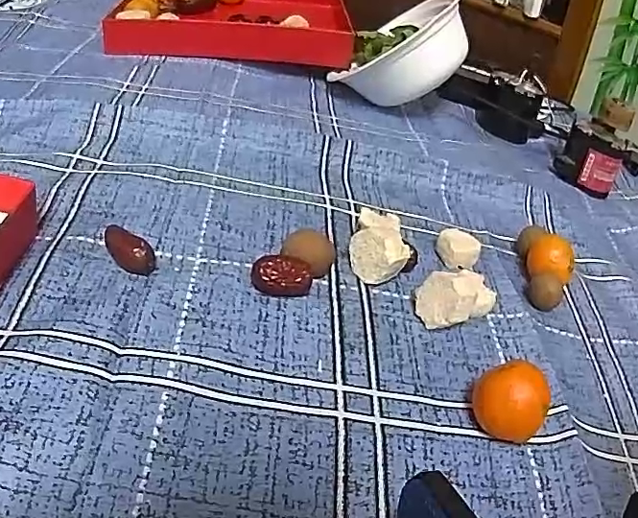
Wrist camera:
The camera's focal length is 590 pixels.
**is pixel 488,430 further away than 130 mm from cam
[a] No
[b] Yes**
b

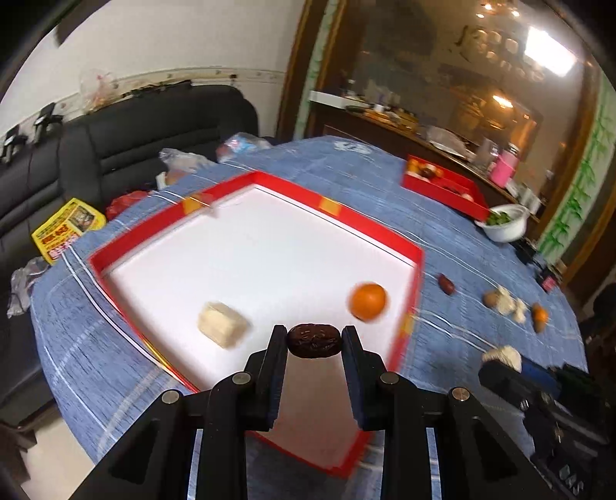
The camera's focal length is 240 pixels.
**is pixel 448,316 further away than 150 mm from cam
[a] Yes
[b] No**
a

